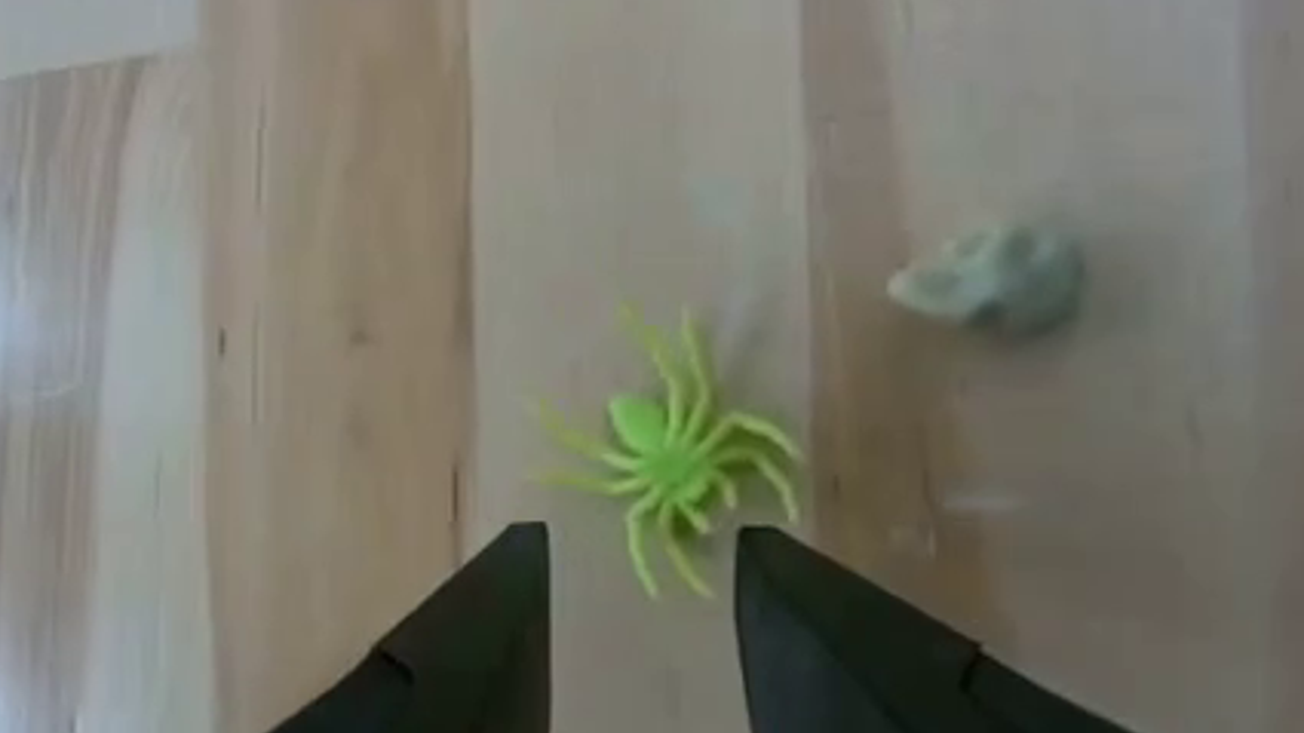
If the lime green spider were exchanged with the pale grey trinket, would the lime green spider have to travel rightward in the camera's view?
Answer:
yes
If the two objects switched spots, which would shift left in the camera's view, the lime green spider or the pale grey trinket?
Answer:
the pale grey trinket
